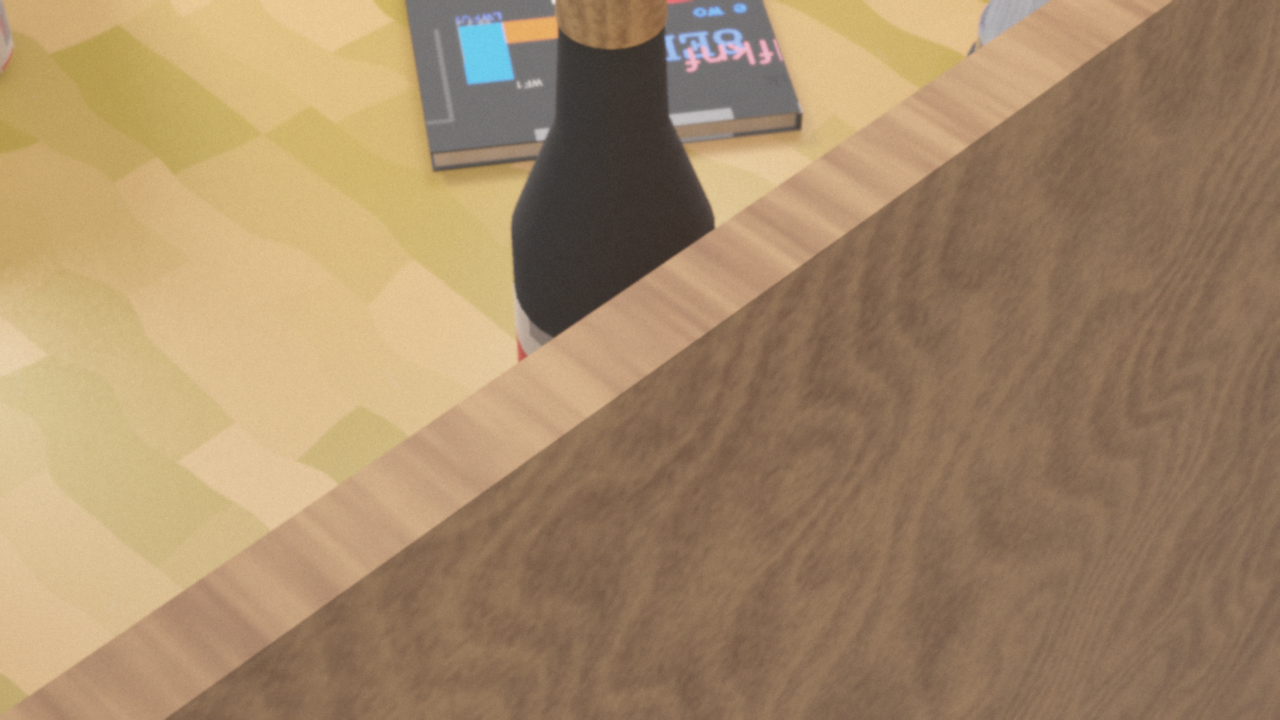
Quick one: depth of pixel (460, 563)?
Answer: 402 millimetres
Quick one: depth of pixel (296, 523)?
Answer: 389 millimetres
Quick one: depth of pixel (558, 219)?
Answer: 597 millimetres
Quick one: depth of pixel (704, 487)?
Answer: 459 millimetres
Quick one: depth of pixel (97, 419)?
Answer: 754 millimetres
